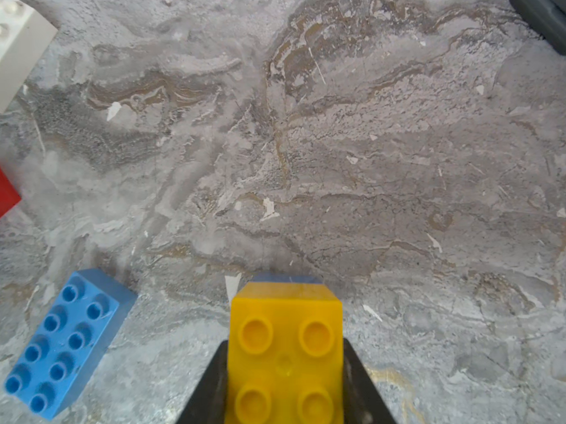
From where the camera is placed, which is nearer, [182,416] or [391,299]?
[182,416]

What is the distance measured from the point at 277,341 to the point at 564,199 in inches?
8.13

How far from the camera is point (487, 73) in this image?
0.183 m

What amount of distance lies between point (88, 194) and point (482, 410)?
0.872ft

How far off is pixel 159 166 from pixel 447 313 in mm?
197

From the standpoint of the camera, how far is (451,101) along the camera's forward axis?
18.2cm

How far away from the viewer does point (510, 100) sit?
182 millimetres

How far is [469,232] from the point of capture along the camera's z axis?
0.175 meters

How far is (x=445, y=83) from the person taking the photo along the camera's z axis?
0.183 meters

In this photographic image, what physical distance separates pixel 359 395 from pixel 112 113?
20.3cm

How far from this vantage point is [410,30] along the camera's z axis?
0.187 meters

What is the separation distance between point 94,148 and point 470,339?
25.8 cm

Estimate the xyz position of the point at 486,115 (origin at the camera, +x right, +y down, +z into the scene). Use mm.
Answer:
(133, -59, 181)

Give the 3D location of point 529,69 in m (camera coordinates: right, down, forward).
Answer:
(0.165, -0.089, 0.183)

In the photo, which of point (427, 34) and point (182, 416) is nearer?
point (182, 416)

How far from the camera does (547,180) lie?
0.581 ft

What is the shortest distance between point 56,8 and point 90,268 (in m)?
0.172

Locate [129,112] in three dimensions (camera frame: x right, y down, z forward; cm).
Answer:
(-10.2, -6.2, 18.6)

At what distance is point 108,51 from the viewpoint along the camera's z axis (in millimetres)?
190

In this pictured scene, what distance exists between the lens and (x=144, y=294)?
0.177 metres

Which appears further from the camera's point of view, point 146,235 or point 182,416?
point 146,235
